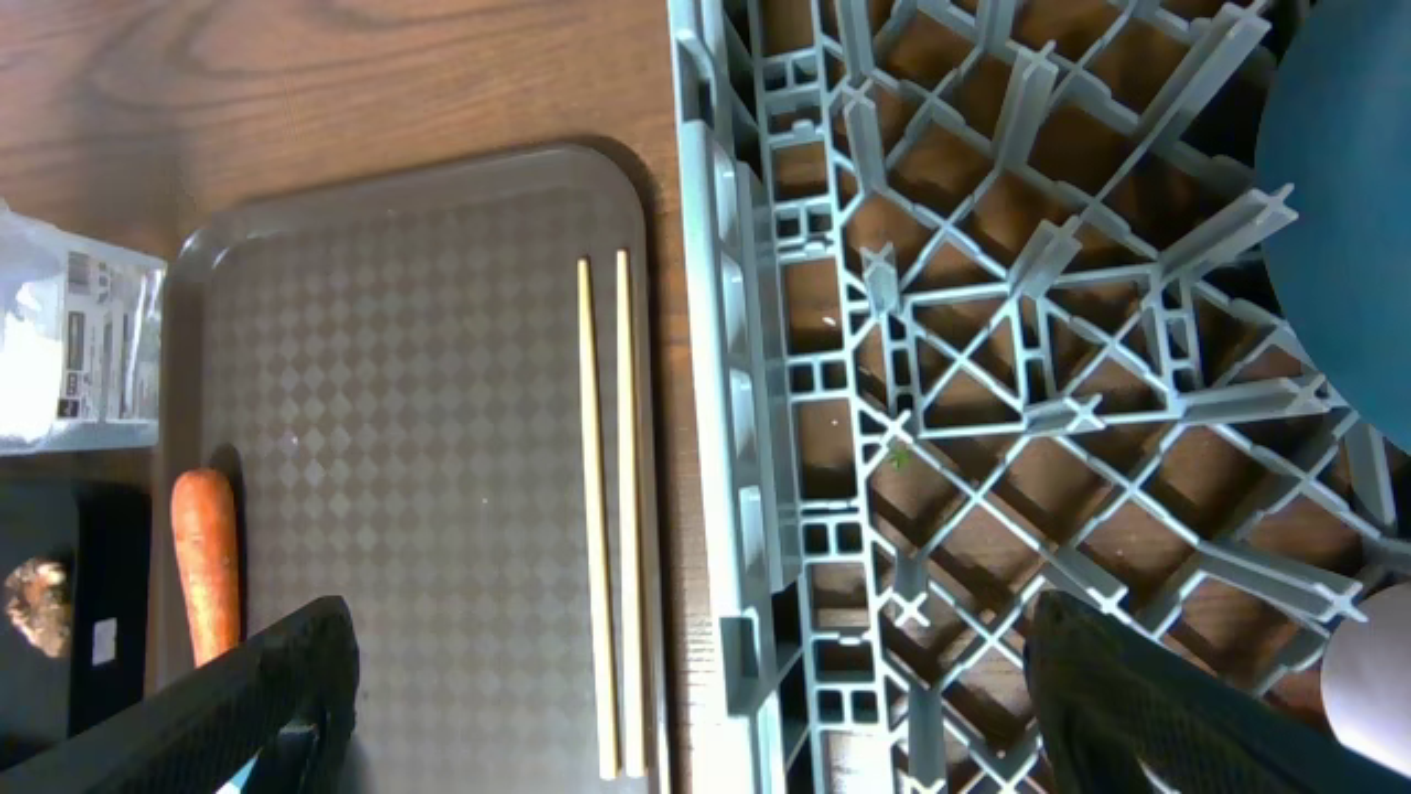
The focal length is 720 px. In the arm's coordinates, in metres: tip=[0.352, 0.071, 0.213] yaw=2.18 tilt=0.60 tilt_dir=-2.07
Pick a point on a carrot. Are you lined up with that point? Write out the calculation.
Carrot: at (203, 499)
Going straight down, the gripper lands at: (851, 529)
Gap right in the picture ≈ -0.338 m
Gap up in the picture ≈ 0.007 m
Picture right, in the arm's axes = (cos(yaw), sin(yaw)) = (cos(2.18), sin(2.18)) = (-0.572, 0.820)
Picture up, in the arm's axes = (-sin(yaw), cos(yaw)) = (-0.820, -0.572)
Move = gap right · picture right + gap up · picture up = -0.338 · (-0.572, 0.820) + 0.007 · (-0.820, -0.572) = (0.188, -0.281) m
Target = tip + move = (0.352, 0.071) + (0.188, -0.281) = (0.540, -0.210) m
Distance to move = √(0.188² + (-0.281)²) = 0.338 m
Lined up (within 0.02 m)? 0.338 ≥ 0.02, so no
